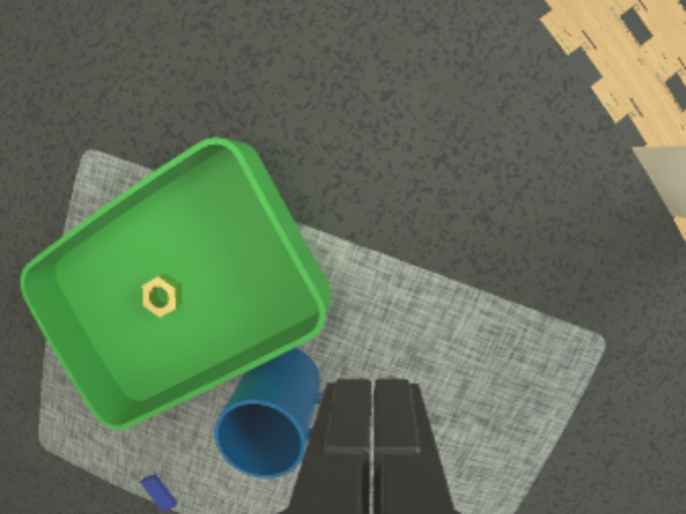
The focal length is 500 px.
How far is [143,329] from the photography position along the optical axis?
0.444m

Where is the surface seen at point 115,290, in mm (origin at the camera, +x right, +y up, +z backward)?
(-217, -32, -439)

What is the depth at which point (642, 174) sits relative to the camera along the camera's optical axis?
395 millimetres

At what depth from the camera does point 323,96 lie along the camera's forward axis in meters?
0.401

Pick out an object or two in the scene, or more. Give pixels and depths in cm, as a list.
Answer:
- mug [264, 429]: 40.9 cm
- bin [213, 274]: 43.0 cm
- nut [156, 302]: 42.8 cm
- block [158, 492]: 47.0 cm

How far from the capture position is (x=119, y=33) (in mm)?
399

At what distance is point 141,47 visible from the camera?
1.314 feet

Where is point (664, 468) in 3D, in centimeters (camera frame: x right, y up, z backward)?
(36.6, -24.4, -44.9)

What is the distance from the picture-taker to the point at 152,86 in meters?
0.407

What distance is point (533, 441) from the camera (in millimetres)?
447

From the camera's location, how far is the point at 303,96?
1.319 feet

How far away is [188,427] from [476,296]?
0.308 m
